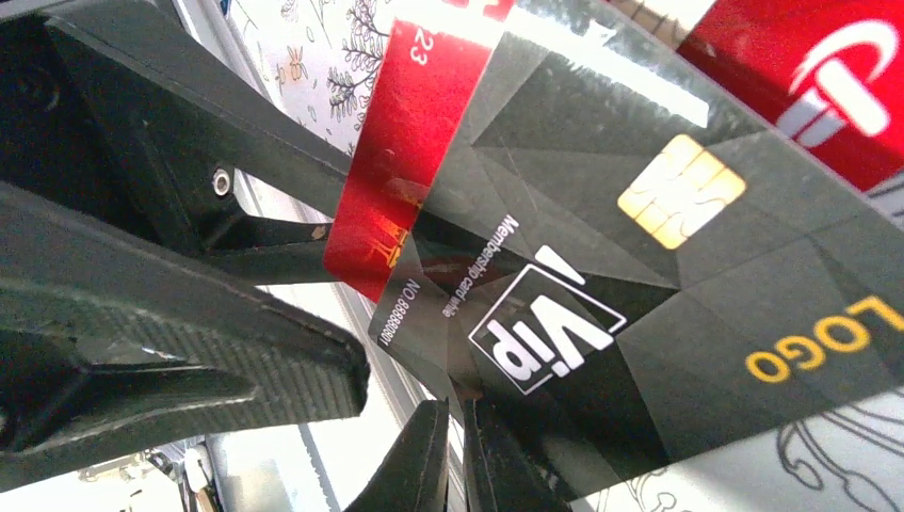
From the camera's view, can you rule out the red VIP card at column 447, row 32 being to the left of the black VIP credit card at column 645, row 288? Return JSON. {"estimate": "no"}
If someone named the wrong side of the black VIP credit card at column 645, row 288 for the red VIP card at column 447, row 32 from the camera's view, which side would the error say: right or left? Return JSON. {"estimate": "right"}
